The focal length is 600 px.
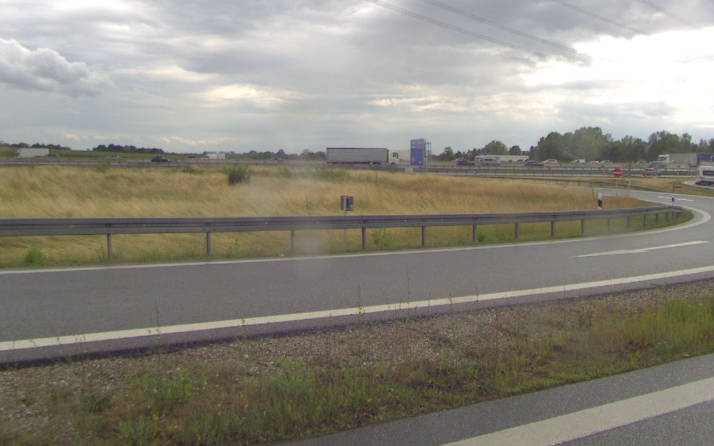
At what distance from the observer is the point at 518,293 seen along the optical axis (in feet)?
26.6

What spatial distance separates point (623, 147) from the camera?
176ft

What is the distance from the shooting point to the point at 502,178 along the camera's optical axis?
176ft

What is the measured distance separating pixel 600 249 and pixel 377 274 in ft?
22.1

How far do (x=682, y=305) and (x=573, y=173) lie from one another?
166 ft

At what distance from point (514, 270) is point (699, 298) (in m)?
2.81

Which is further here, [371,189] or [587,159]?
[587,159]

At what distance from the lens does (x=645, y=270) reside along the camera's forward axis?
33.4ft

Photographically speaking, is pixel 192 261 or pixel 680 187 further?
pixel 680 187

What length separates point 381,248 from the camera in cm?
1326

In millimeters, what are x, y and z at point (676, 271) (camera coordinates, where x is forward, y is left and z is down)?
(10595, -5429, 782)

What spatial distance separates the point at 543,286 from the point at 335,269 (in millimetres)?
3237

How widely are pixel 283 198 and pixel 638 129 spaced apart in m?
38.4

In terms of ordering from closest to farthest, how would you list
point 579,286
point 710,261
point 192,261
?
point 579,286, point 192,261, point 710,261

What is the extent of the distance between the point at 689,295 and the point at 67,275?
28.8 feet

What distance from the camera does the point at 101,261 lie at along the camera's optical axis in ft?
33.1

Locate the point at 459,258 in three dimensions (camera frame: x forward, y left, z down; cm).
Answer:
(1169, -195, 64)

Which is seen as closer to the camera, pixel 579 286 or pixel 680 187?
pixel 579 286

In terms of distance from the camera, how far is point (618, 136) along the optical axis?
53622 mm

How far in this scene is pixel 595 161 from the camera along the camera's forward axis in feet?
180

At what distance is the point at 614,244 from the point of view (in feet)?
48.1

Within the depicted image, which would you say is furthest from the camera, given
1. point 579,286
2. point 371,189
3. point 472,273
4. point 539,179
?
point 539,179

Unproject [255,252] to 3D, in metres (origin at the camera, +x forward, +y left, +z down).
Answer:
(12.14, 2.07, 0.58)
